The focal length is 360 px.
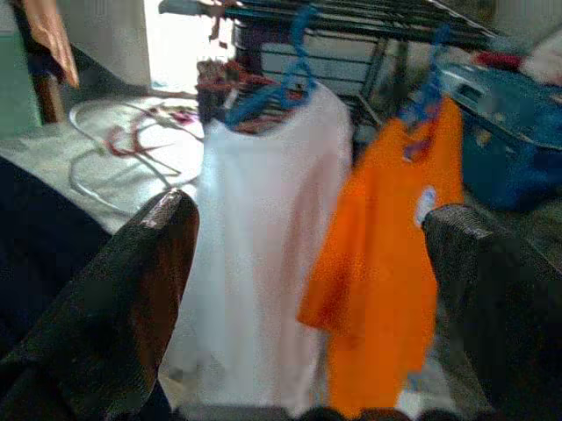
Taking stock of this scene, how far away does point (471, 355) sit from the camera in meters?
0.08

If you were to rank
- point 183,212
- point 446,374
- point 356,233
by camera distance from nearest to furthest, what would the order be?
1. point 183,212
2. point 356,233
3. point 446,374

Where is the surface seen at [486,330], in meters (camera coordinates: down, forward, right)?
(0.026, 0.074, 0.043)

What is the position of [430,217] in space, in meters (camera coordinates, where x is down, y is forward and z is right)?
(0.003, 0.099, 0.042)

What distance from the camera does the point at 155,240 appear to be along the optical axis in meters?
0.07

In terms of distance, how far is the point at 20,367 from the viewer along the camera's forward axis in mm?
58

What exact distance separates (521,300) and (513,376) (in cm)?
1.5

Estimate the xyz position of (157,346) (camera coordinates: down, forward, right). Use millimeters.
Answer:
(29, 76, -26)

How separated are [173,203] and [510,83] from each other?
104.1 centimetres

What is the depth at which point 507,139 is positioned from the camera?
2.692 ft

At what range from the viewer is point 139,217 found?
8.2 centimetres

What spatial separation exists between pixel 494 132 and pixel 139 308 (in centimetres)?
98.3

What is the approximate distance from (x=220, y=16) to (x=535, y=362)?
51.2cm

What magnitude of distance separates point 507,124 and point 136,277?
3.159 ft

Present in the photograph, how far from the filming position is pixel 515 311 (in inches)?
2.64

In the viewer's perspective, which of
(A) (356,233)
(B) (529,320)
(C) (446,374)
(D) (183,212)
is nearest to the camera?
(B) (529,320)

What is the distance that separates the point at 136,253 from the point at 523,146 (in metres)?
0.93

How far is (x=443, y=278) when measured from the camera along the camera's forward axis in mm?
93

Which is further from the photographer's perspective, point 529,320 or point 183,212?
point 183,212

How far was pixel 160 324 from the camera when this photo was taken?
2.94 inches

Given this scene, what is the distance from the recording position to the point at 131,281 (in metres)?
0.06

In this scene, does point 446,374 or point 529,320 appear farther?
point 446,374

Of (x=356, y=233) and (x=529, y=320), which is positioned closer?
(x=529, y=320)
